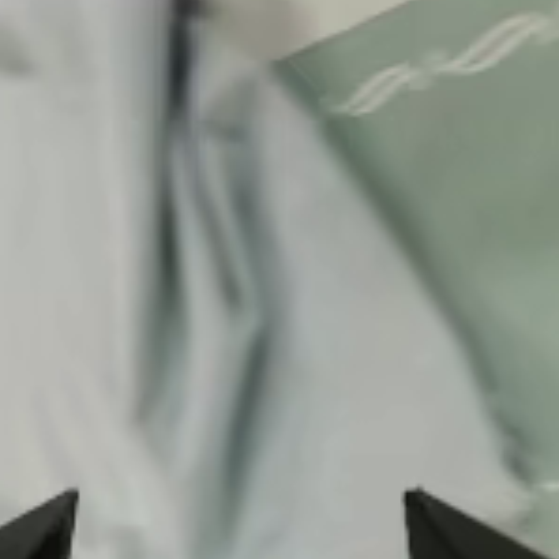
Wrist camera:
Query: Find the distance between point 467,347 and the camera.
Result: about 254 mm
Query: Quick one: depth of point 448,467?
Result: about 264 mm
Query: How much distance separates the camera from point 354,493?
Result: about 288 mm
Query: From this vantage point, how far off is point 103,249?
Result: about 343 mm
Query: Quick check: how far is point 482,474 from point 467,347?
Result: about 39 mm
